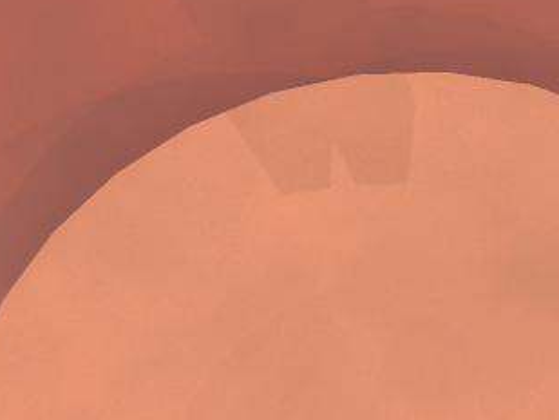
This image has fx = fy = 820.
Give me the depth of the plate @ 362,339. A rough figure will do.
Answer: 8 in.
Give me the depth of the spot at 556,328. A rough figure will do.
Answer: 8 in.
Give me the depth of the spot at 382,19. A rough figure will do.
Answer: 8 in.
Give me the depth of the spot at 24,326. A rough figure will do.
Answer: 7 in.
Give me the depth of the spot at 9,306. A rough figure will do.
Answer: 7 in.
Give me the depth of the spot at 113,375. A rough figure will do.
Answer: 8 in.
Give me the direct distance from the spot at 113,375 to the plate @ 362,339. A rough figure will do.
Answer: 2 in.
